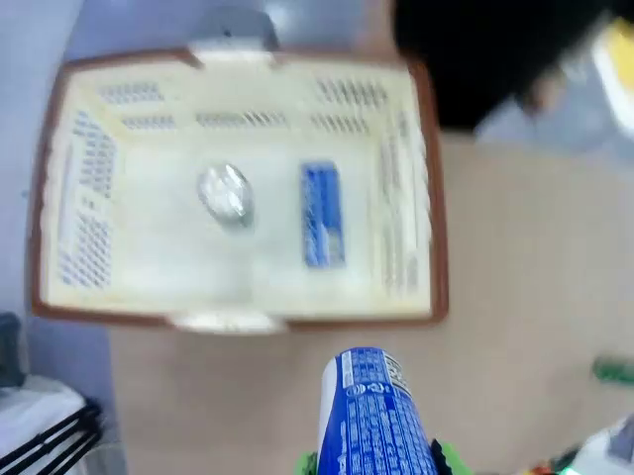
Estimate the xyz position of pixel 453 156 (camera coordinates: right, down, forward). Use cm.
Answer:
(21.4, -13.6, 52.9)

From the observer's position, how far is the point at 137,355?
0.471m

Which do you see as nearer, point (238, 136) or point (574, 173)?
point (238, 136)

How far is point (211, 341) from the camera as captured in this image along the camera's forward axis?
495mm

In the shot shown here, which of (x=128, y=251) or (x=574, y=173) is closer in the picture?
(x=128, y=251)

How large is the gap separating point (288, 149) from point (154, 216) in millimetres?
200

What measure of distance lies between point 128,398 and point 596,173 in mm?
1032

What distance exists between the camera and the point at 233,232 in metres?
0.473

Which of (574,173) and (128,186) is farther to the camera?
(574,173)

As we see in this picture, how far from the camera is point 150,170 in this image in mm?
428

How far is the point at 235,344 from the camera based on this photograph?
0.505 meters

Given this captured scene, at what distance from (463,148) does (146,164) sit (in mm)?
471

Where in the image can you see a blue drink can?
(373,421)

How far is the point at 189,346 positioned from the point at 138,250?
0.517 ft

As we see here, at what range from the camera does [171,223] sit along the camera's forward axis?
0.451m

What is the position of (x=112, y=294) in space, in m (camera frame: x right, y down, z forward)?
(-0.287, 0.072, 0.445)

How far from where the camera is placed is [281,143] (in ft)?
1.512

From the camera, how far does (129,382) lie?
474mm
